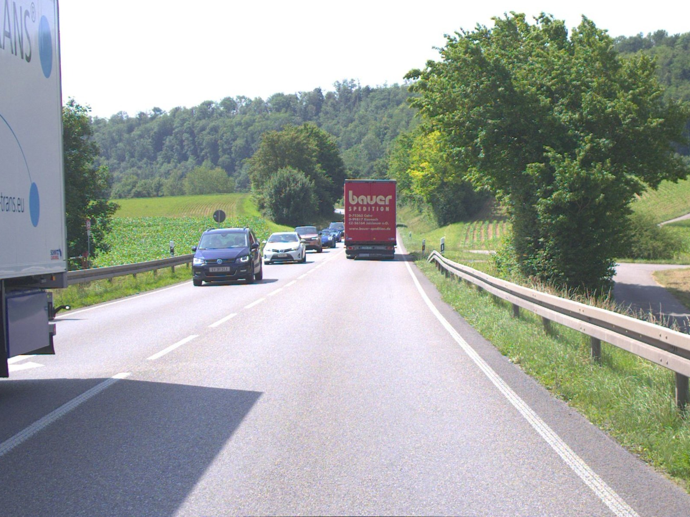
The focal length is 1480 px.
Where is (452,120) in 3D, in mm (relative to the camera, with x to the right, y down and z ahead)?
(3370, -4312, 46518)

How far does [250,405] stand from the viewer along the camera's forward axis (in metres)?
12.8

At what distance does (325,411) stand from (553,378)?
3410 millimetres

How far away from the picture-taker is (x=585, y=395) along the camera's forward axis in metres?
13.6

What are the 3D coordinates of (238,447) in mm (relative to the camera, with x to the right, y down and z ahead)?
(-751, 1324, 10403)

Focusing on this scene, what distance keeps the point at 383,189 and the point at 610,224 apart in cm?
2810

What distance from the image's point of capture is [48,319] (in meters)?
14.3

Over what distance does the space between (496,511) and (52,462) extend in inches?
125

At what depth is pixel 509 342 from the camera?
19796mm

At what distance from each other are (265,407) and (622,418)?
10.1 ft

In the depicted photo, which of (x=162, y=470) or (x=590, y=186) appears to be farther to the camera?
(x=590, y=186)

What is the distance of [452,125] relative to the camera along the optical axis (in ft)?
153

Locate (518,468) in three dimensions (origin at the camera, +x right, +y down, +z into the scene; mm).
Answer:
(1138, 1371, 9723)

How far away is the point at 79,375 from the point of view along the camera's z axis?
15.6 metres

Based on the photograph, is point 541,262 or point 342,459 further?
point 541,262

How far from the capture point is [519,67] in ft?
149

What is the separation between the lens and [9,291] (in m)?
12.8

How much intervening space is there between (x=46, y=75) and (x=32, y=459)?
17.8ft

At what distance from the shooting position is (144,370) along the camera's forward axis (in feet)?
53.0

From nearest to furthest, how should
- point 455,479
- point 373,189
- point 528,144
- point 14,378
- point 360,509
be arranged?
point 360,509 → point 455,479 → point 14,378 → point 528,144 → point 373,189

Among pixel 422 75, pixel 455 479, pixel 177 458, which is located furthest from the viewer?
pixel 422 75

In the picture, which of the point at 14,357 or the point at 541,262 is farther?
the point at 541,262

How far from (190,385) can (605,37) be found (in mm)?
34010
